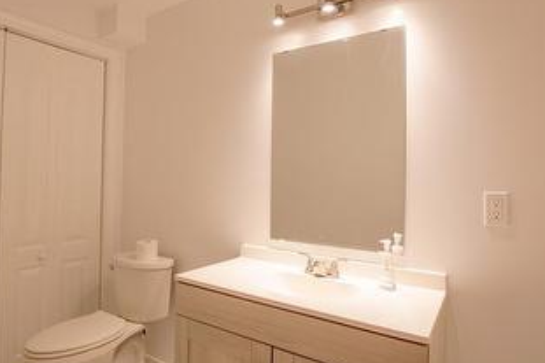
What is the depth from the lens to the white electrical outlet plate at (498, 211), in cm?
97.1
